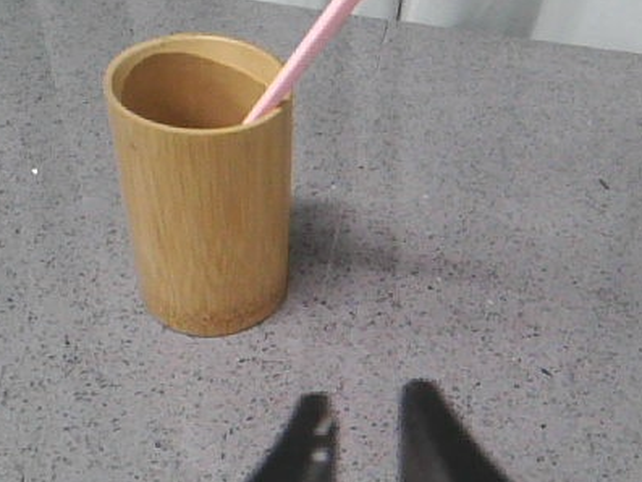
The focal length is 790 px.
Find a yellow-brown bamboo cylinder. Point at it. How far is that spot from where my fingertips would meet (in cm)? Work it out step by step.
Where the fingertips would meet: pixel (382, 448), depth ≈ 11.7 cm
Yellow-brown bamboo cylinder: pixel (202, 177), depth ≈ 33.2 cm
Ahead = object depth - fingertip depth = 33.2 - 11.7 = 21.5 cm
Right of the fingertips ≈ -6.9 cm
Down from the fingertips ≈ -5.4 cm
Total distance = sqrt(ahead^2 + right^2 + down^2) = sqrt(21.5^2 + (-6.9)^2 + (-5.4)^2) = 23.2 cm
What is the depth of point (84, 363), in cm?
38.8
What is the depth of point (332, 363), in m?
0.401
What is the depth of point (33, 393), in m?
0.373
